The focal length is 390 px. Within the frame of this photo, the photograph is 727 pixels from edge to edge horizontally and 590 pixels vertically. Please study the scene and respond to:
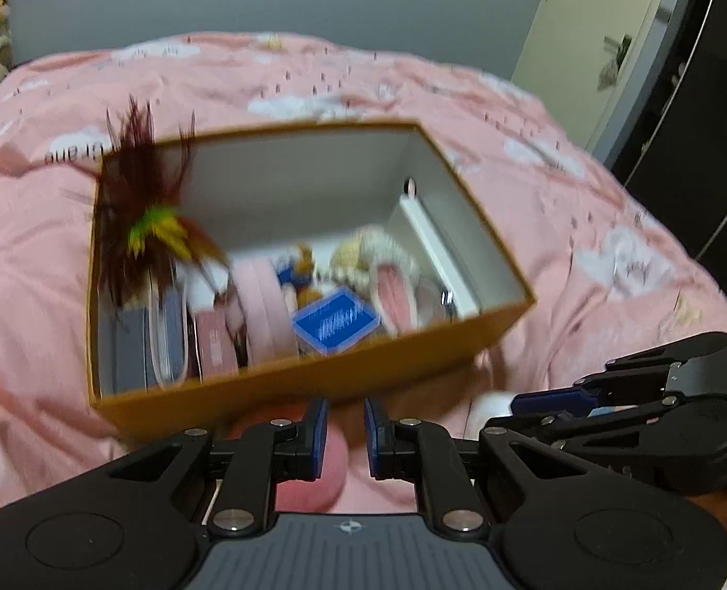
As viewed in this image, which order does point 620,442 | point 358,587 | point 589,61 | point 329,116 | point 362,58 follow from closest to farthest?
1. point 358,587
2. point 620,442
3. point 329,116
4. point 362,58
5. point 589,61

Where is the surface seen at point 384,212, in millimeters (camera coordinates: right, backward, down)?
(22, -387, -83)

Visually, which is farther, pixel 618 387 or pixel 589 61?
pixel 589 61

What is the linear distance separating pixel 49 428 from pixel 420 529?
0.707 feet

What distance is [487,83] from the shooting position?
0.845 metres

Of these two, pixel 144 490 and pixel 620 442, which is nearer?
pixel 144 490

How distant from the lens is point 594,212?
512 millimetres

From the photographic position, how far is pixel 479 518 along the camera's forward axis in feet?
0.189

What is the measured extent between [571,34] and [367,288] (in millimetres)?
1846

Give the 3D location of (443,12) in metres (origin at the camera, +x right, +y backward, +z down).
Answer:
(0.367, -1.332, -1.241)

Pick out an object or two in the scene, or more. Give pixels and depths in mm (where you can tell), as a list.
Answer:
- open orange cardboard box [295, 383]: 206 mm
- red-brown feather toy [149, 226]: 235 mm
- blue card box [336, 320]: 235 mm
- pink cloud-print bedspread [8, 289]

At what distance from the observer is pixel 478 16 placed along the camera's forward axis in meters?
1.375

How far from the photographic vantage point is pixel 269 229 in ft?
1.158

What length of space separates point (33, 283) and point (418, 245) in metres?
0.307

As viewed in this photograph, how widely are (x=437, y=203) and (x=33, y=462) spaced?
1.143 feet

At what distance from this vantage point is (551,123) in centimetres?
75.5

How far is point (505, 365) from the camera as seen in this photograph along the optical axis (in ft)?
0.908

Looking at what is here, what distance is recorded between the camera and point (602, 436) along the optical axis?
118mm
